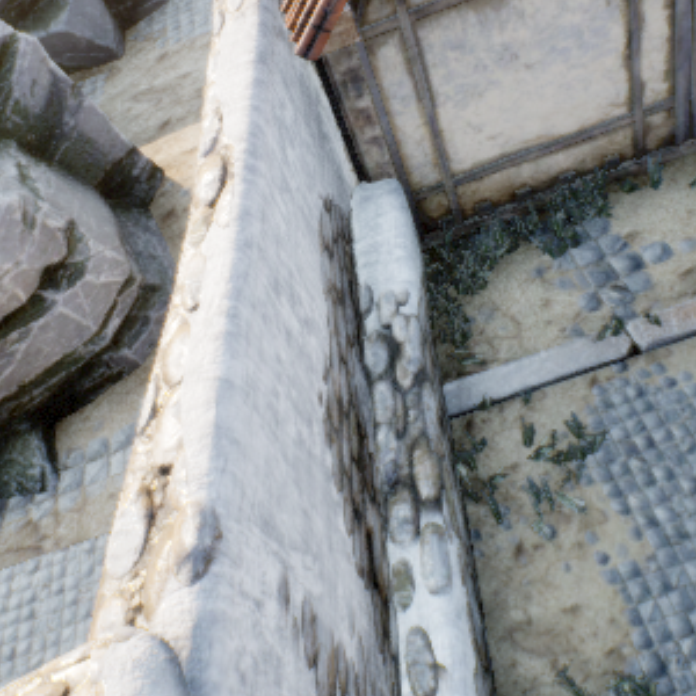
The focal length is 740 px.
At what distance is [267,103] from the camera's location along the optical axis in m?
4.48

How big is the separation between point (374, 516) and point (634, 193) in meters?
3.97

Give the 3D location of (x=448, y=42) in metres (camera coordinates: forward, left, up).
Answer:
(5.56, -0.80, 2.43)

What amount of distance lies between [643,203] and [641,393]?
1.98 metres

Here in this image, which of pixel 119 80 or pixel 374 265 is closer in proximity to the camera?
pixel 374 265

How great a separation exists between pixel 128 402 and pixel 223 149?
12.3 feet

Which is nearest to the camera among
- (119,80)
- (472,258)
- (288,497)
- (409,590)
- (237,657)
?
(237,657)

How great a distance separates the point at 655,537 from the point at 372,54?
390 centimetres

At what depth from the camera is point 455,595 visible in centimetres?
457

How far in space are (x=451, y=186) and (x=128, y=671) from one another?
526 cm

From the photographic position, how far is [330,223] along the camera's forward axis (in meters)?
5.64

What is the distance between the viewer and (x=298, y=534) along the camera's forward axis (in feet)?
11.5

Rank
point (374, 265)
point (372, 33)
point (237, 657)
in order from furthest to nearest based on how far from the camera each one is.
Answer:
1. point (374, 265)
2. point (372, 33)
3. point (237, 657)

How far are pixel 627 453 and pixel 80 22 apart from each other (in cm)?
1004

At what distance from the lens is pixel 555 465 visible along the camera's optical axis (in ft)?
18.8

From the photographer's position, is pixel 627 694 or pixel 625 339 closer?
pixel 627 694

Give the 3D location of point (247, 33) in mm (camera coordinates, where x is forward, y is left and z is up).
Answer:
(4785, 700, 2180)

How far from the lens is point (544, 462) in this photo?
5764 millimetres

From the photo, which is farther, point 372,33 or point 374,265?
point 374,265

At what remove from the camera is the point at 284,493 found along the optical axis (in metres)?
3.44

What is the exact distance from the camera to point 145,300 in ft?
24.6

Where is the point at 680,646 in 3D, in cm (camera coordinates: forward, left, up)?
(494, -194, -167)

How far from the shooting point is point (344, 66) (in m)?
5.53
